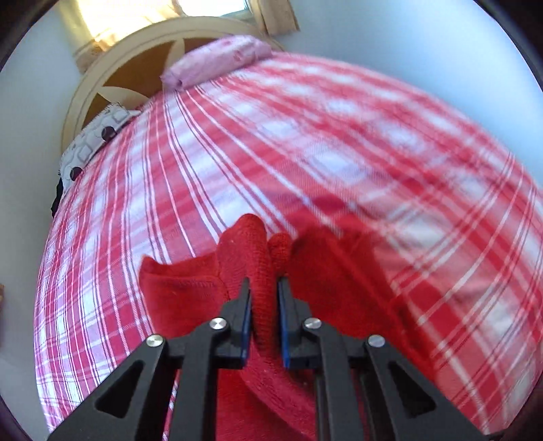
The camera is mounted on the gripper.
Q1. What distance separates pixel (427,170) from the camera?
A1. Roughly 0.252 m.

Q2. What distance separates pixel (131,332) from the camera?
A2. Roughly 0.233 m.

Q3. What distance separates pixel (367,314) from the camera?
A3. Roughly 0.162 m.

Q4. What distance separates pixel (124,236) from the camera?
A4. Roughly 0.335 m.

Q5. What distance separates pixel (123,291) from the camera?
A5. Roughly 0.271 m.

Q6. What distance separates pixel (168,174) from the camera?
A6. Roughly 0.406 m.

